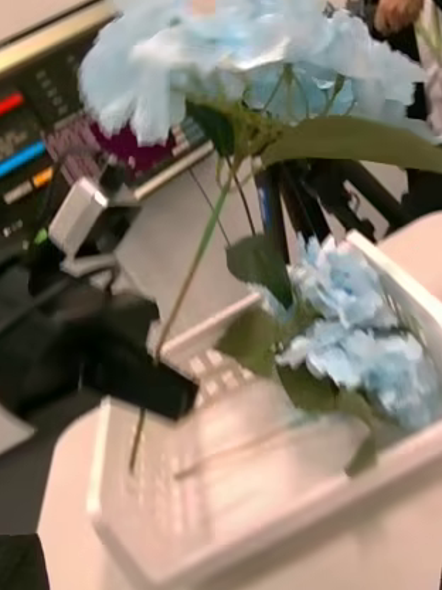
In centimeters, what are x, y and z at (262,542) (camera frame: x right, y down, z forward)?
(3.7, 22.0, 50.1)

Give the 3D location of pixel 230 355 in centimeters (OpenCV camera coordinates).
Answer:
(1.2, 7.3, 68.5)

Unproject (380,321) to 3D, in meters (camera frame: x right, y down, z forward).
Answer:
(0.156, 0.025, 0.542)

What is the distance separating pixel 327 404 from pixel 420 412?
0.107 meters

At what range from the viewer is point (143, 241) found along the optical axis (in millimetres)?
2170

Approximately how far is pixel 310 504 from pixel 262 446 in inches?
5.65

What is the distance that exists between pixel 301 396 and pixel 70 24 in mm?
1681

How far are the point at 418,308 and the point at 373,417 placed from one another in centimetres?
11.7

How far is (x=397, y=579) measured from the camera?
43.5 centimetres

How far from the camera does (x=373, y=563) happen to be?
457mm

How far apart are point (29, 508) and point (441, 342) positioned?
7.263ft

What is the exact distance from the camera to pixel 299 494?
0.545 meters

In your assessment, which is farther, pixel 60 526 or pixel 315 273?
pixel 60 526

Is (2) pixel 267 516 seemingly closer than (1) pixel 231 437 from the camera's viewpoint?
Yes

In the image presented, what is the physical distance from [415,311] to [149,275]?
5.810 feet

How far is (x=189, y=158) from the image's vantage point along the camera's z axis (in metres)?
2.058

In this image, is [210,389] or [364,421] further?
[210,389]

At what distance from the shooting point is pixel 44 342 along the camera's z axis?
0.317 metres

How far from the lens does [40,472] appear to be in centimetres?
248.1

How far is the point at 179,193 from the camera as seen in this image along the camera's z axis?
2121mm

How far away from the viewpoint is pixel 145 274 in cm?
222.0
